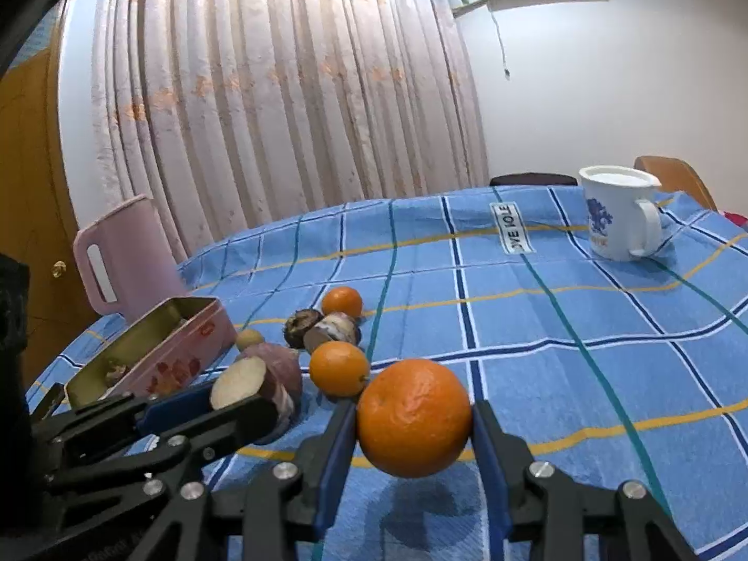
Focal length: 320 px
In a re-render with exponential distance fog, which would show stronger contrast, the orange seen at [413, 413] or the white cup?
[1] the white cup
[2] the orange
2
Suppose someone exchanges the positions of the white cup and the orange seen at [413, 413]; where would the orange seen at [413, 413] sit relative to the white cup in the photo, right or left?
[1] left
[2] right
2
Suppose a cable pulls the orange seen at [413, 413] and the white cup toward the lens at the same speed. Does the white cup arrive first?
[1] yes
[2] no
2
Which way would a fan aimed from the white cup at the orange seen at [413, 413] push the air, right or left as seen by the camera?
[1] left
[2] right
1
